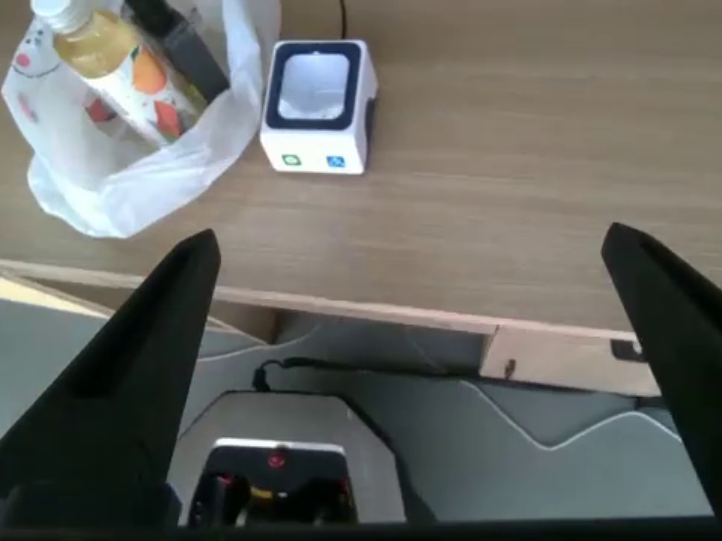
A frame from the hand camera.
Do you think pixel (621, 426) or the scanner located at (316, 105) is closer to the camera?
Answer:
The scanner located at (316, 105)
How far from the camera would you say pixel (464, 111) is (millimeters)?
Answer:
472 mm
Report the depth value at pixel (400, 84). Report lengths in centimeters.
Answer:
49.6 cm
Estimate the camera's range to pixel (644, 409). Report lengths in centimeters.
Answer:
102.3 cm
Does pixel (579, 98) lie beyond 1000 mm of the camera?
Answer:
No
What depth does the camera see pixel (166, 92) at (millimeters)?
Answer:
476 mm
